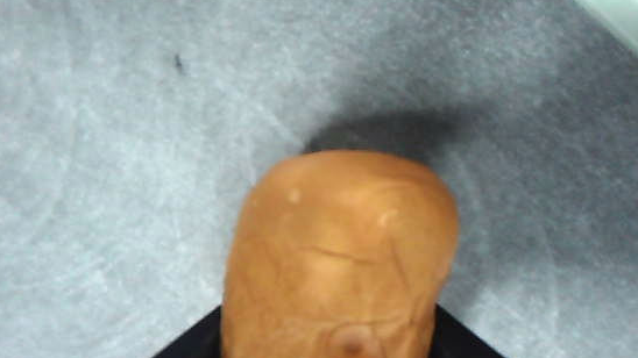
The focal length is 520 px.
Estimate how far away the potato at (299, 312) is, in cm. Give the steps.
True size ≈ 4.2 cm
Opposite edges: (223, 306), (433, 325)
Apparent size = √((433 - 223)² + (325 - 306)²) = 211 px
Distance = focal length · true size / apparent size = 520 · 4.2 / 211 = 10.4 cm
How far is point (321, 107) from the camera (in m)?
0.133
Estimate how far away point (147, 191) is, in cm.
14.6
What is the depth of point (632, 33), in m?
0.083
